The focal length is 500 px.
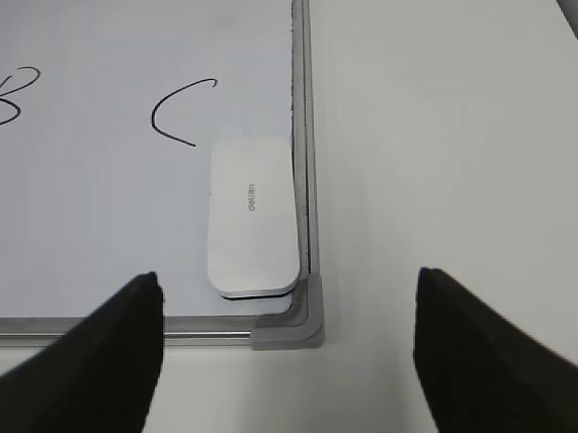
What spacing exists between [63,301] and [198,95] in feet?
0.694

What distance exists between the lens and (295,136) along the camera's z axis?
16.60 inches

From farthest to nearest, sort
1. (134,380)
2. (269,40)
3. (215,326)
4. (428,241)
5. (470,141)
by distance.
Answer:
(269,40), (470,141), (428,241), (215,326), (134,380)

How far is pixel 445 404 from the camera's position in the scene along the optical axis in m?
0.103

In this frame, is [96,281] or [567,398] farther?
[96,281]

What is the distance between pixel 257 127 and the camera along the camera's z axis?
42.6cm

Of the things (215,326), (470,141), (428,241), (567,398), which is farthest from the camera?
(470,141)

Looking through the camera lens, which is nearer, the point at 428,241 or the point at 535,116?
the point at 428,241

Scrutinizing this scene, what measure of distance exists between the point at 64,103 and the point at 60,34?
0.340 feet

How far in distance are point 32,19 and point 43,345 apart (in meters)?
0.364

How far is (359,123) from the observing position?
43.7cm

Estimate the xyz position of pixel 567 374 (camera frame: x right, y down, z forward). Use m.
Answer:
(0.043, 0.024, 0.077)

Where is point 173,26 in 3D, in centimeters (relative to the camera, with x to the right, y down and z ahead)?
(-11.9, -19.5, 50.8)

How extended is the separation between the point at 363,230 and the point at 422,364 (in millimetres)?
265

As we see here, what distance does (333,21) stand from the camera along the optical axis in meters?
0.516

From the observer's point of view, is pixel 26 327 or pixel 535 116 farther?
pixel 535 116

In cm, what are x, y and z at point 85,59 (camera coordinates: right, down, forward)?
(-19.8, -15.4, 48.5)

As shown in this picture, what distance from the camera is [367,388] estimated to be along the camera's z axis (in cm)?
31.6

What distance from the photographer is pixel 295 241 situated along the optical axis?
0.351 meters

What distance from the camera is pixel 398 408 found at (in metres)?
0.309

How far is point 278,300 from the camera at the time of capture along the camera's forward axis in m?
0.339

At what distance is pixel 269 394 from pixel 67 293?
157 mm

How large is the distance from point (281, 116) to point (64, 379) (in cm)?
37.1
